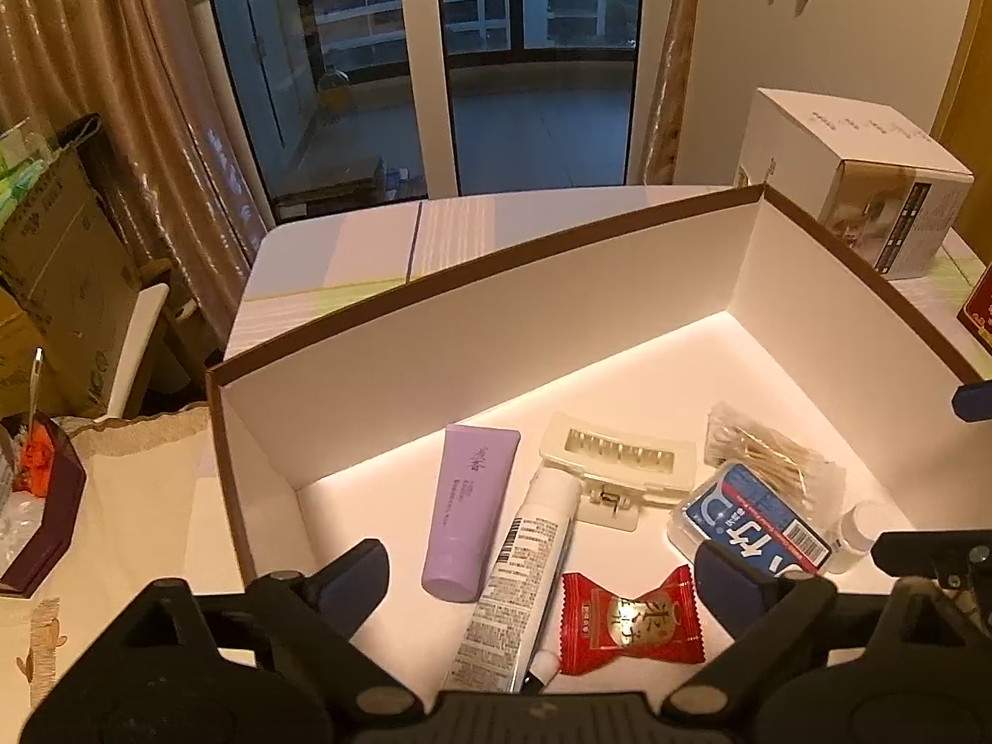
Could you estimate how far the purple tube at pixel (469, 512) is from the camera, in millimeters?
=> 280
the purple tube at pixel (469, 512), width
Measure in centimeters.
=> 3.6
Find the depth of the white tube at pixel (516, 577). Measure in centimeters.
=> 25.6
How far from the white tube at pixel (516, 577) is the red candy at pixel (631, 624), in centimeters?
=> 6.1
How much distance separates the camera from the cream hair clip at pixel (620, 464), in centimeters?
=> 29.1
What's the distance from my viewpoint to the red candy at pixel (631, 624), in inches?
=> 9.4
